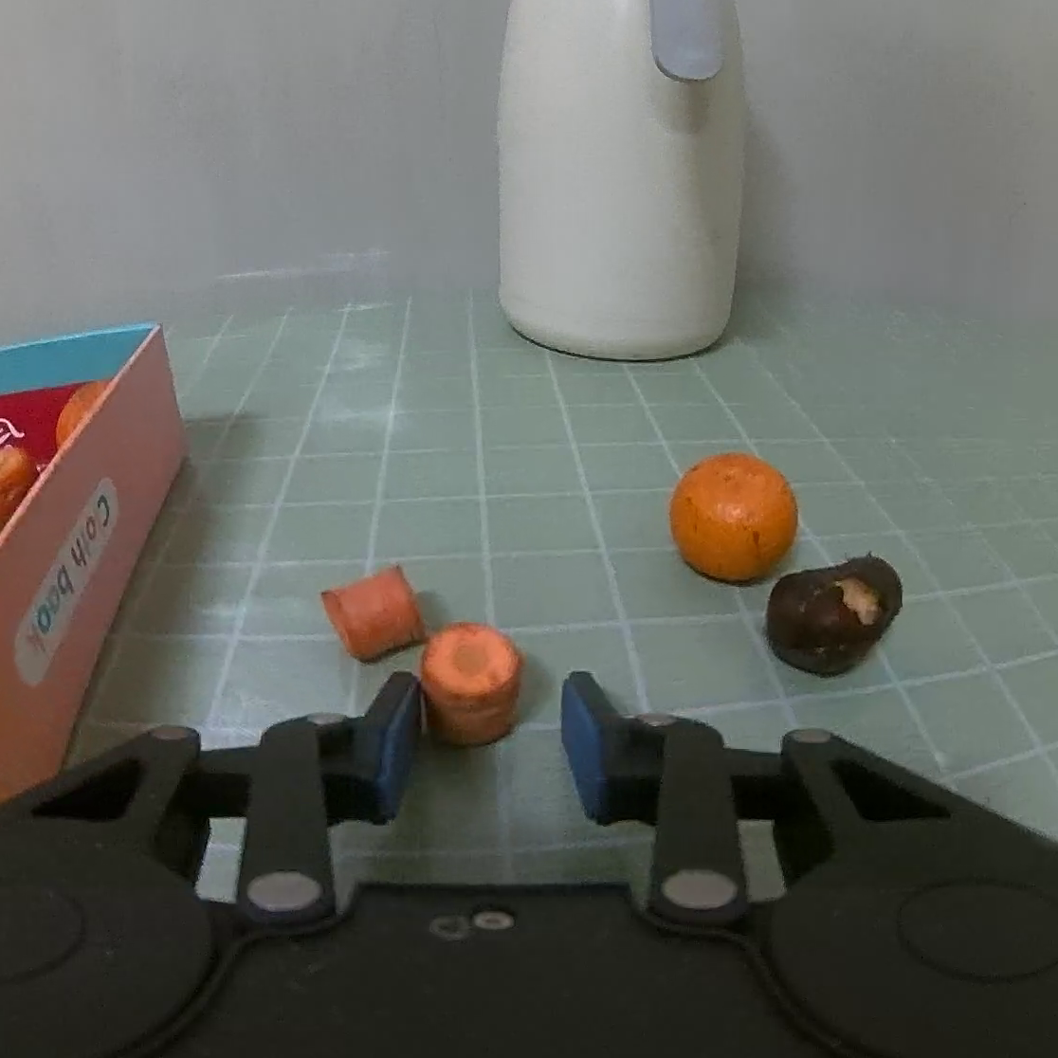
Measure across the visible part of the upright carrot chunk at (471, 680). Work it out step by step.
Physical size ≈ 2.9 cm
Endpoints: (471, 623), (471, 747)
Apparent size = 747 - 623 = 124 px
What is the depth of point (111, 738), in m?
0.158
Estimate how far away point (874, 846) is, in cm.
6.2
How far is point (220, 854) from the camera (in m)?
0.131
